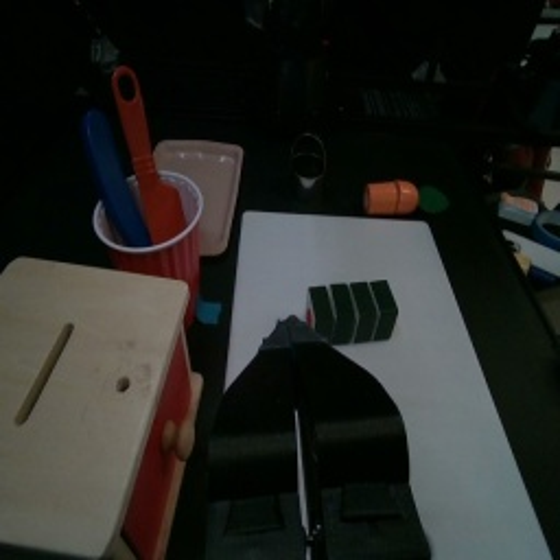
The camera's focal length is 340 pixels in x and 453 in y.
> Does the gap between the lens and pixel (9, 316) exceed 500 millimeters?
No
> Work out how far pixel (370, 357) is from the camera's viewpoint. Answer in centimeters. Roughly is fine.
About 39 centimeters from the camera.
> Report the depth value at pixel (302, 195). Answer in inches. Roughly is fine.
The depth is 22 inches.
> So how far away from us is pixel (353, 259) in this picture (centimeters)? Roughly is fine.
The depth is 48 centimeters.
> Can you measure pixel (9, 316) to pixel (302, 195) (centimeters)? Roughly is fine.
Roughly 41 centimeters in a straight line.
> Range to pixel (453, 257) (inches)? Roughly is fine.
I'd say 20 inches.
